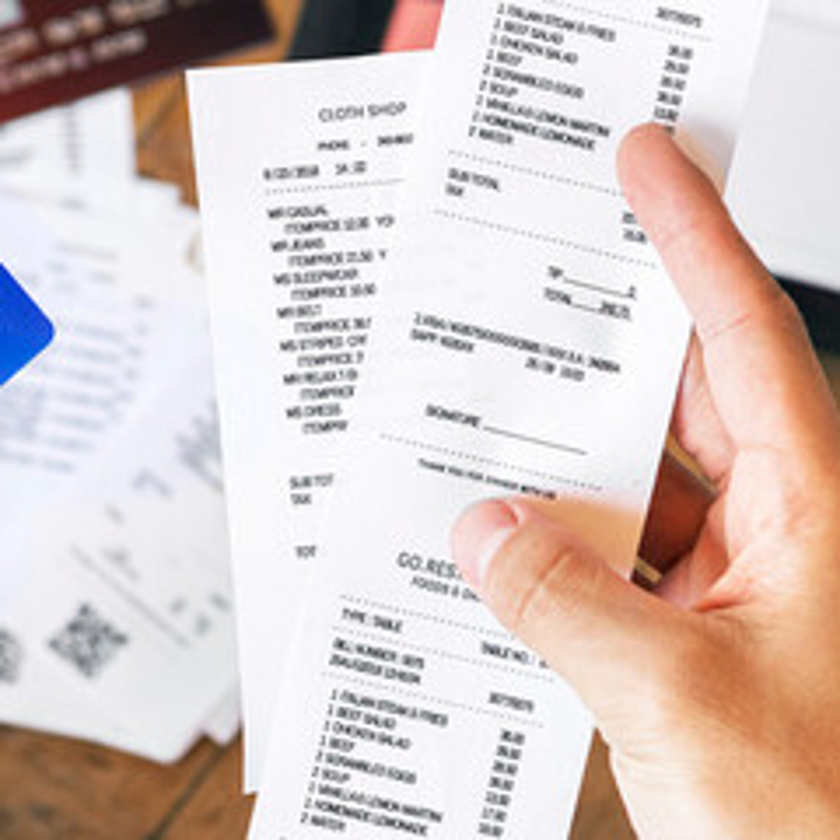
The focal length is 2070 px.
depth from camera for the printed document at (288, 306)
In m, please. Answer: 0.430 meters.
How much distance separates the camera from pixel (82, 99) in m? Answer: 0.529 meters.
What depth would a depth sensor at the camera report for pixel (568, 474) in m? Answer: 0.415 meters.
Along the viewing direction, how far away is pixel (215, 40) in m? Answer: 0.531 meters.
is pixel (379, 551) further away than 0.93 meters from cam
True or false? Answer: False.
Now find how far pixel (82, 99) is from the printed document at (288, 306). In m, please. Answer: 0.126 meters.
